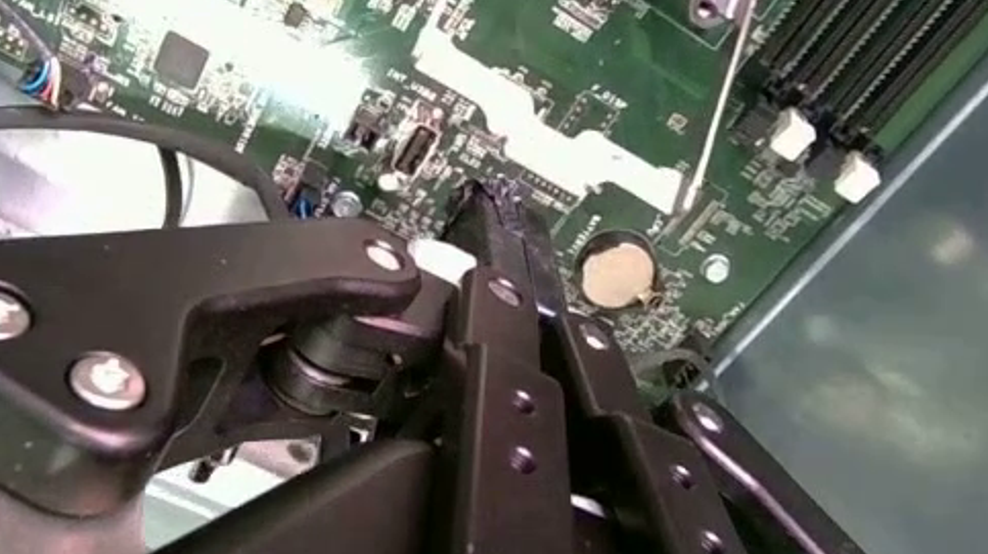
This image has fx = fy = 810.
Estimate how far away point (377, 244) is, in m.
0.121
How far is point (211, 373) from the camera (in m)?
0.099
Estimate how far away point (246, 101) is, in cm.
20.3
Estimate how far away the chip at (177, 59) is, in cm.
19.4
